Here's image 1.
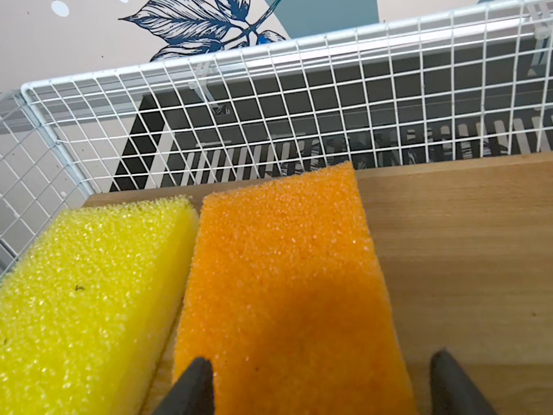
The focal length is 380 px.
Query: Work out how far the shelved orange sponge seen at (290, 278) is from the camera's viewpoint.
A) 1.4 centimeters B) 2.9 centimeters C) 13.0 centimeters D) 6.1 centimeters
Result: C)
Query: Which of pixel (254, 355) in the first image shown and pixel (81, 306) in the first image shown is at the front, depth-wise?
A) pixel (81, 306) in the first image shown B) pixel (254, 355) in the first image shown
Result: B)
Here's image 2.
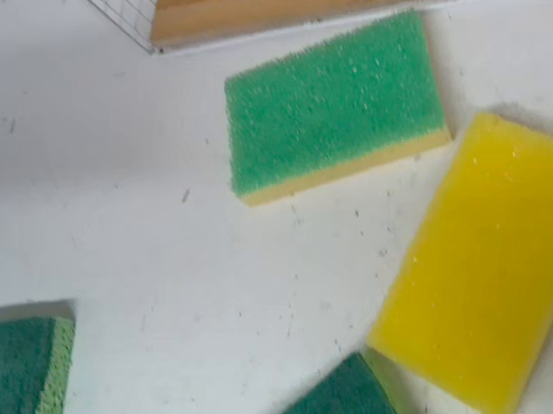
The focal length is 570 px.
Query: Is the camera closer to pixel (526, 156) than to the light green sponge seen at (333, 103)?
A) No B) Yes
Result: B)
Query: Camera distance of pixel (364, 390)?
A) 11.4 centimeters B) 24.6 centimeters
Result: B)
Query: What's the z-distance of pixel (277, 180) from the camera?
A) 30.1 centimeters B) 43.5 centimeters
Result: A)
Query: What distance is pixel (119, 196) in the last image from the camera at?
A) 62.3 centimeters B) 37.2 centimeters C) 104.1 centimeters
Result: B)
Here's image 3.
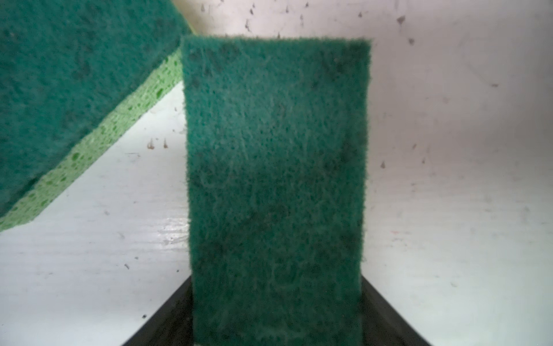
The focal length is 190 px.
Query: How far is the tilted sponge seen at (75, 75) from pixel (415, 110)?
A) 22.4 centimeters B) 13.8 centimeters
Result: B)
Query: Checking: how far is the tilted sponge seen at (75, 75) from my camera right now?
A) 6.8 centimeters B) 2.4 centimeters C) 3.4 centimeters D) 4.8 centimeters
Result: A)
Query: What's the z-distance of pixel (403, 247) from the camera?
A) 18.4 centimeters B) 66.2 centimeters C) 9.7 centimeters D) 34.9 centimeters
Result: C)
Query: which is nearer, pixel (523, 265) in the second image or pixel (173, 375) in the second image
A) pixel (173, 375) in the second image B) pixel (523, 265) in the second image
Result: B)
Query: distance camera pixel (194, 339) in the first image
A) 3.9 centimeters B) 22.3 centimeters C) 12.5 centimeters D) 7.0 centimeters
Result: C)
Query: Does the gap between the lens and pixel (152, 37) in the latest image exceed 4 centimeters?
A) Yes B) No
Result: A)
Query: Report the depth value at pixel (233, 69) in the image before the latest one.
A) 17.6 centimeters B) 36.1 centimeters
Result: B)
